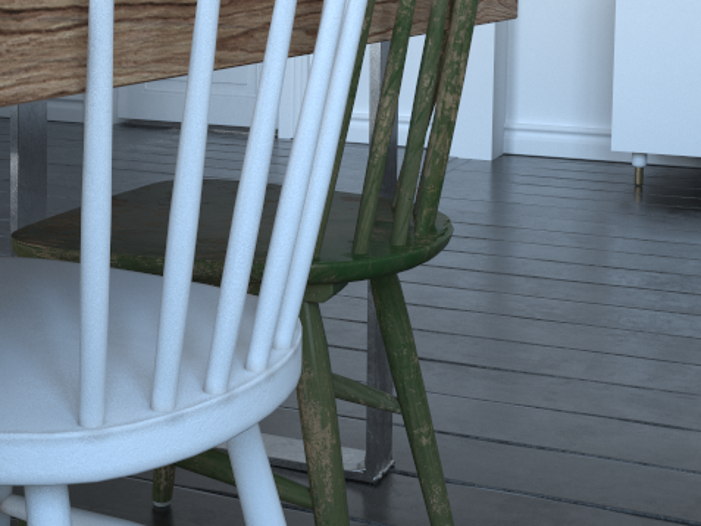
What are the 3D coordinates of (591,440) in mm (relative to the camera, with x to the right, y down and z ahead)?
(372, 268, 2081)

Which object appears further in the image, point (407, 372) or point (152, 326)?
point (407, 372)

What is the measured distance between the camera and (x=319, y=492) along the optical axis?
4.40ft

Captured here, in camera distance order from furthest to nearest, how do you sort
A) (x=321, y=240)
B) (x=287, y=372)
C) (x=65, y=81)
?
(x=321, y=240) → (x=287, y=372) → (x=65, y=81)

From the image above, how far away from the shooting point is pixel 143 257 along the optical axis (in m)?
1.30

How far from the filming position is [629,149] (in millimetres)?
4200

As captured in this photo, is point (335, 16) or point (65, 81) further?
point (335, 16)

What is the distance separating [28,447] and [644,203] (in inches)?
132

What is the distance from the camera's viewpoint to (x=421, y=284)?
9.83ft

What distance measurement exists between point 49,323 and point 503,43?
3886 millimetres

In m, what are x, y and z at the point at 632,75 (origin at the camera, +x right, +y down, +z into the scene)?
(0.91, -0.60, 4.14)

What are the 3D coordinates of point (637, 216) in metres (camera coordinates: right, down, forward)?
(0.83, -0.14, 3.80)

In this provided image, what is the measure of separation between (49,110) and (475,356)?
3.57 metres

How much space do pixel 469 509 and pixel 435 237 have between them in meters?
0.56

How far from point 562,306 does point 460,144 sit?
2.01 m

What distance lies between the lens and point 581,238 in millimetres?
3487

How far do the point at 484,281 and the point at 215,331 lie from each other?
2165mm

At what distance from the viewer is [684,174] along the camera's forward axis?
4539 millimetres

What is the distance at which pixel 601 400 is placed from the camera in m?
2.26

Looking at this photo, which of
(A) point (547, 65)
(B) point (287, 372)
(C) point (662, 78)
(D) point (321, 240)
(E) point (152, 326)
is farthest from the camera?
(A) point (547, 65)

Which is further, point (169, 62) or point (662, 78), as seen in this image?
point (662, 78)

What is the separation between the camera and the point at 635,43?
4119 mm

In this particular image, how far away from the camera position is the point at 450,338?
2589 mm
